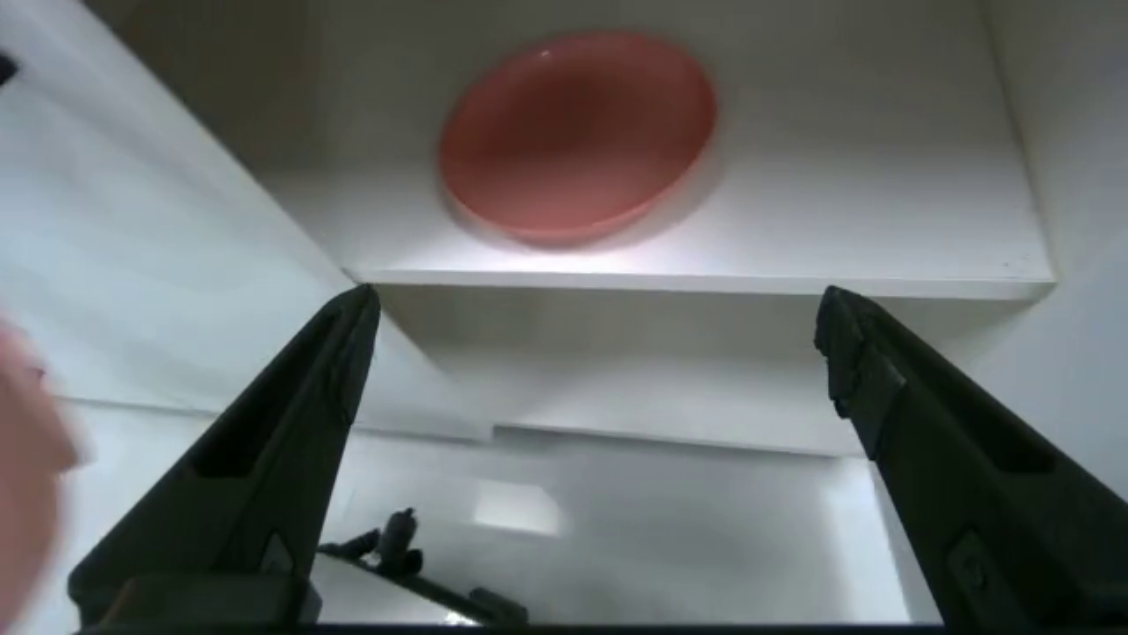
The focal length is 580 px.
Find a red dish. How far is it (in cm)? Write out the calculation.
Pixel: (577, 131)
Endpoints: (454, 198), (704, 73)
Size in the image = sqrt((704 - 454)**2 + (198 - 73)**2) = 280 px
Real size ~ 15.4 cm
Distance = focal length * real size / size in the image = 580 * 15.4 / 280 = 31.9 cm
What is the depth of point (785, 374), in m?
0.52
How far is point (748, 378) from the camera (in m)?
0.52
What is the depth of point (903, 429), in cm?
9.2
